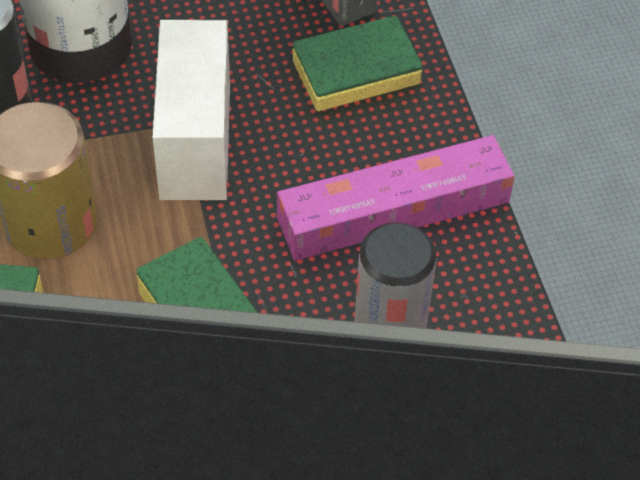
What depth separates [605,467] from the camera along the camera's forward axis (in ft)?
2.41

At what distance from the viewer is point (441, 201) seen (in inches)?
48.56

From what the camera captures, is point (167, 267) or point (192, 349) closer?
point (192, 349)

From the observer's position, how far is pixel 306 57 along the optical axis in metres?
1.32

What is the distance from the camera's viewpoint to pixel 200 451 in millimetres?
761

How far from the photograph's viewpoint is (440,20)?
2214 millimetres

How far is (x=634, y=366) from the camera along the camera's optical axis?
2.162 feet

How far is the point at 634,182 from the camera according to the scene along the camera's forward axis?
205.7 cm

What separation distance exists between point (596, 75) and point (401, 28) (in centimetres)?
87.7

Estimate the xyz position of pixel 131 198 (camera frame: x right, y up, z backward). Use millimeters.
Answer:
(-151, 33, -1263)

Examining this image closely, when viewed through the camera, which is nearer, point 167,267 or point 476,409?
point 476,409

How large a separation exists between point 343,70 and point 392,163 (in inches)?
4.48

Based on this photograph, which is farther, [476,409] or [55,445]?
[55,445]

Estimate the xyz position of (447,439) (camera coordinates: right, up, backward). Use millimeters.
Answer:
(59, -92, -727)

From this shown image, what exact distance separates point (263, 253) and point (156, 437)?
1.611ft

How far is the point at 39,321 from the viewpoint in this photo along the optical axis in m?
0.68

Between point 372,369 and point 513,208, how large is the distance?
137.0cm
